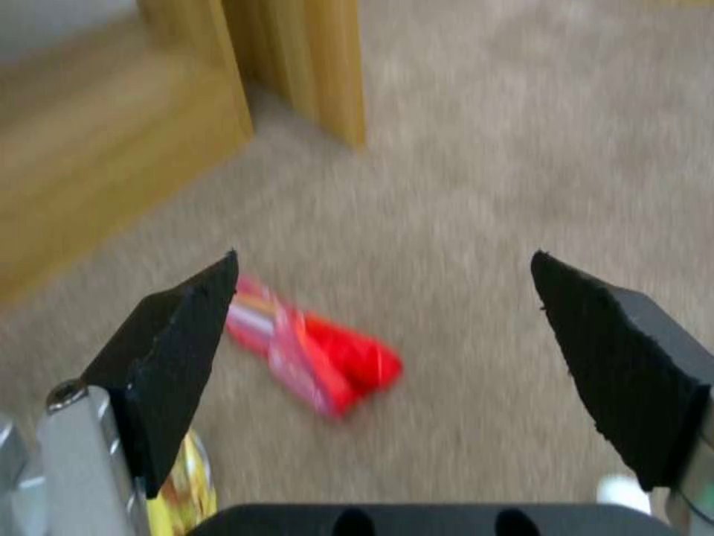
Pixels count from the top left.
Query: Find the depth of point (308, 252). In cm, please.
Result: 46.3 centimeters.
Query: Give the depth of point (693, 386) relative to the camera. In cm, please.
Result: 6.9 centimeters.
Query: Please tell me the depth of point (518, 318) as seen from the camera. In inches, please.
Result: 14.9 inches.
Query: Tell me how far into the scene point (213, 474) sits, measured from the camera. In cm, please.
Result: 32.8 centimeters.
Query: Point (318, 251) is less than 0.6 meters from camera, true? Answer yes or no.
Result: Yes.
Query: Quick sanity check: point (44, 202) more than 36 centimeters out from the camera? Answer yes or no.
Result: Yes.
